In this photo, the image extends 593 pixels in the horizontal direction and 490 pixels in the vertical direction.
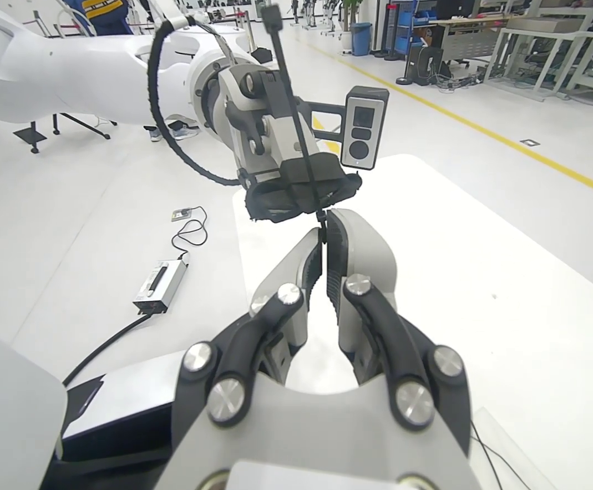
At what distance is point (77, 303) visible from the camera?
1.392 metres

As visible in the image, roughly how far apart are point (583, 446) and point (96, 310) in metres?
1.683

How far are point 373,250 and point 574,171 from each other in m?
2.563

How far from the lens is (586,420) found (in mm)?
284

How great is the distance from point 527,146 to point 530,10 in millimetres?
2428

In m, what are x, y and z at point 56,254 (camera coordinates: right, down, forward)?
(-1.426, 0.044, 1.671)

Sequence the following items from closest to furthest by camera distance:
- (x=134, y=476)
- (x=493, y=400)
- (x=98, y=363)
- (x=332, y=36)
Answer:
(x=493, y=400) → (x=134, y=476) → (x=98, y=363) → (x=332, y=36)

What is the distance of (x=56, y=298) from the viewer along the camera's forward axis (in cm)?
142.9

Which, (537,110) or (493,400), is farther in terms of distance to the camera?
(537,110)

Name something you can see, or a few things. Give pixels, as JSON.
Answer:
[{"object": "zip tie", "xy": [291, 101]}]

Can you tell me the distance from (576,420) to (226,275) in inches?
51.44

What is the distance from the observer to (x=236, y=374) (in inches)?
2.62

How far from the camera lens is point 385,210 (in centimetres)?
59.0

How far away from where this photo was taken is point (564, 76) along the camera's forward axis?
7.854ft

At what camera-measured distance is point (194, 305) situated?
1288mm

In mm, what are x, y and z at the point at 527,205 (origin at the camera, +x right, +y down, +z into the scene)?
(1501, -254, 1427)

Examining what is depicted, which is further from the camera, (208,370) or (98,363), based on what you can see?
(98,363)

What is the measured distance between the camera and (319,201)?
0.454 feet
